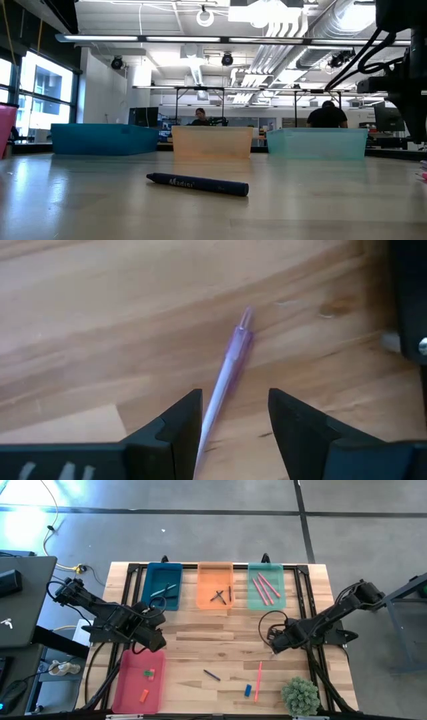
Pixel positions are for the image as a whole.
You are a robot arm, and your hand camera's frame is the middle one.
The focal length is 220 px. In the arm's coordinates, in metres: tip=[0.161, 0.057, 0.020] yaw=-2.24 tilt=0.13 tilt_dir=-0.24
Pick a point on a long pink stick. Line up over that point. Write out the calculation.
Long pink stick: pixel (227, 374)
Where the gripper would land: (236, 375)
Offset right in the image: about -0.006 m
Offset up in the image: about 0.001 m
Image right, in the arm's axes = (cos(yaw), sin(yaw)) = (cos(-2.24), sin(-2.24)) = (-0.620, -0.784)
Image up, in the arm's axes = (-sin(yaw), cos(yaw)) = (0.784, -0.620)
Move = offset right * image right + offset up * image up = -0.006 * (-0.620, -0.784) + 0.001 * (0.784, -0.620) = (0.005, 0.004) m
Target = tip + move = (0.161, 0.057) + (0.005, 0.004) = (0.166, 0.061) m
Distance to move = sqrt(0.005^2 + 0.004^2) = 0.006 m
Lined up before moving (within 0.02 m)? 0.006 < 0.02, so yes
